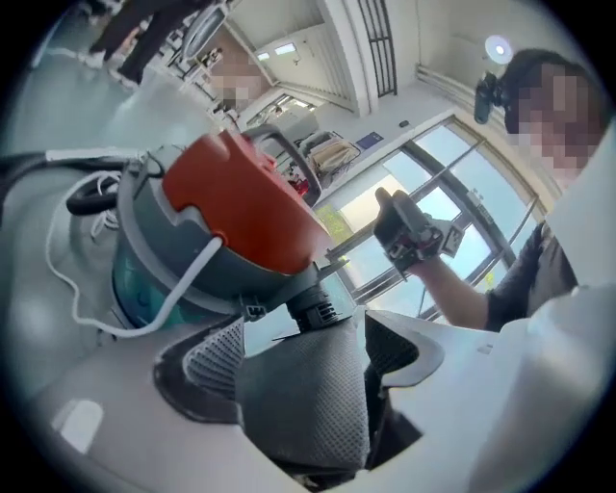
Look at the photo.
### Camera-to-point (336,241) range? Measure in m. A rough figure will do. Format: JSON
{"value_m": 2.4}

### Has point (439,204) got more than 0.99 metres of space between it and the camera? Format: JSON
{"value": true}

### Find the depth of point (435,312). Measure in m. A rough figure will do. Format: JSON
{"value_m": 1.5}

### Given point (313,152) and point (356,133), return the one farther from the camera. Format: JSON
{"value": "point (356,133)"}

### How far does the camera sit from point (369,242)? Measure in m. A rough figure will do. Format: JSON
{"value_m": 2.2}

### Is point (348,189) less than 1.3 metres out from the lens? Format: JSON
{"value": false}

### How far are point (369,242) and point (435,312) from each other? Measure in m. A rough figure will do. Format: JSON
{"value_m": 1.5}

